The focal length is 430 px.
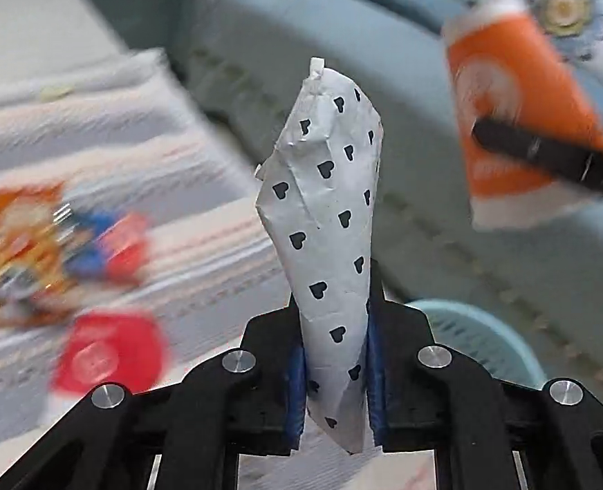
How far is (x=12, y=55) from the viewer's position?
0.491 metres

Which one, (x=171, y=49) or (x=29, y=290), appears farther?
(x=171, y=49)

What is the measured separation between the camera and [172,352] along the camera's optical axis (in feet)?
0.889

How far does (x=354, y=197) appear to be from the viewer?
0.281 ft

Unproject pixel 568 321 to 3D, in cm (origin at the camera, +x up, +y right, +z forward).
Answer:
(-15.5, 46.3, 64.1)

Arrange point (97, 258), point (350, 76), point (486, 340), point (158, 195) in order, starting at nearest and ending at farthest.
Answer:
1. point (97, 258)
2. point (158, 195)
3. point (486, 340)
4. point (350, 76)

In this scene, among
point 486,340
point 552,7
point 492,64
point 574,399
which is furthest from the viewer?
point 552,7

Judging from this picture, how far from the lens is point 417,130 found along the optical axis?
731mm

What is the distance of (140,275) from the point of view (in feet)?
0.978

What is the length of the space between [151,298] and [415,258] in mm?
641

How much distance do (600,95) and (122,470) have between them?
1.134 metres

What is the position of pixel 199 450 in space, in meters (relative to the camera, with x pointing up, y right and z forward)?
(-0.033, -0.016, 0.060)

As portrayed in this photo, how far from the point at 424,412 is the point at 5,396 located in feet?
0.841

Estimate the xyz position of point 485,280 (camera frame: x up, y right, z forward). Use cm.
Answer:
(-7.6, 33.9, 74.3)

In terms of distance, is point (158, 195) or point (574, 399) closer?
point (574, 399)

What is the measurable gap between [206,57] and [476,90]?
110.0 cm

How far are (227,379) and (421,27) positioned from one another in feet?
3.729

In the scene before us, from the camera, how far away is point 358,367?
3.79 inches

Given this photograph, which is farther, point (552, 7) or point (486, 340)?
point (552, 7)

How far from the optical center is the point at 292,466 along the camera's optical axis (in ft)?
0.769

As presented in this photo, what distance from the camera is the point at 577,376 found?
654 mm

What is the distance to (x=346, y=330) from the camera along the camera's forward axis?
0.302ft

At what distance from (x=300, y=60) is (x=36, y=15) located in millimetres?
582
